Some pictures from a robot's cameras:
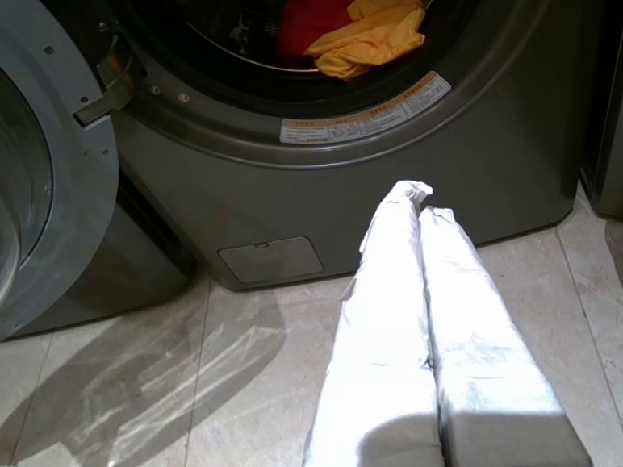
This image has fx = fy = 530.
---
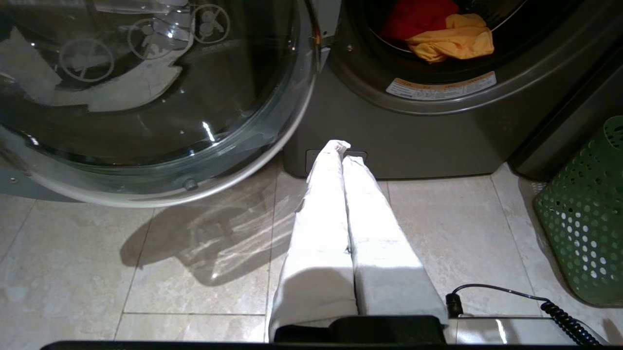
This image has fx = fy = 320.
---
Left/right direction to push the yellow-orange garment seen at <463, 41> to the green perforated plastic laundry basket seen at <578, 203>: right.
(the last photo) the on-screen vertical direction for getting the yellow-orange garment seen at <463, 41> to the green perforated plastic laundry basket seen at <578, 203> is down
